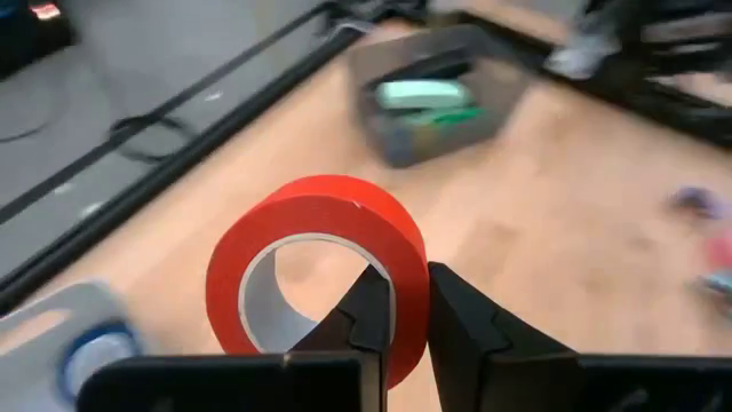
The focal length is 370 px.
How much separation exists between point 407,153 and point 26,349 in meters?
0.37

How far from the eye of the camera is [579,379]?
3.8 cm

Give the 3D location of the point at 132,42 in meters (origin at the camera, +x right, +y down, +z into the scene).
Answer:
(-1.281, -0.903, 1.983)

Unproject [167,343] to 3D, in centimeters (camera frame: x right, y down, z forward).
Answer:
(-17.4, 11.5, 31.7)

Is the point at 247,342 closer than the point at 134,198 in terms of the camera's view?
Yes

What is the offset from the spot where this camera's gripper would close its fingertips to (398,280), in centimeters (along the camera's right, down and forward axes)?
(-0.3, -0.3, -2.3)

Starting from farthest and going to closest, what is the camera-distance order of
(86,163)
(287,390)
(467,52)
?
(86,163), (467,52), (287,390)

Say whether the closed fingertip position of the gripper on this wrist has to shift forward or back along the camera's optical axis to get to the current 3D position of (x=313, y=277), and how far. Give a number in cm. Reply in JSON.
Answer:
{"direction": "forward", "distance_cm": 24.9}

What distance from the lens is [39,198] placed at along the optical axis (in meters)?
1.45

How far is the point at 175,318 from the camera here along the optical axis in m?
0.33

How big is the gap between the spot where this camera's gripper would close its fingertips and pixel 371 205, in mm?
32

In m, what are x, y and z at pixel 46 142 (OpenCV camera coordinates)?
(-1.402, -0.293, 1.593)

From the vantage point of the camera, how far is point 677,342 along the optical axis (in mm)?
338

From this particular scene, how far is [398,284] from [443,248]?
30.5 centimetres

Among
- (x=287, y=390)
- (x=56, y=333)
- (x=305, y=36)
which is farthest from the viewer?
(x=305, y=36)

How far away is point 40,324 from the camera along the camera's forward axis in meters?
0.27

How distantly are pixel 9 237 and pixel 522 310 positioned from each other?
173.5 centimetres

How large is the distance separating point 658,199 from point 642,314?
159 mm

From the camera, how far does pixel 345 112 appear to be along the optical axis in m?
0.49

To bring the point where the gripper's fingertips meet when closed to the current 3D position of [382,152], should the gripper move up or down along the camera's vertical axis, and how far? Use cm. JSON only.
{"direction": "up", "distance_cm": 8.5}

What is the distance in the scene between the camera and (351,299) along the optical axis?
0.08 meters

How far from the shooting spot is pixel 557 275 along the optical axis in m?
0.37

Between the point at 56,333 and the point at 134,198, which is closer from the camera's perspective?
the point at 56,333

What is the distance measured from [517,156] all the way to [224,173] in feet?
1.16

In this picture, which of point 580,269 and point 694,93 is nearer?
point 580,269

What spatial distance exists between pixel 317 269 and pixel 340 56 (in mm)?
350

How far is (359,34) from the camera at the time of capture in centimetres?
57.6
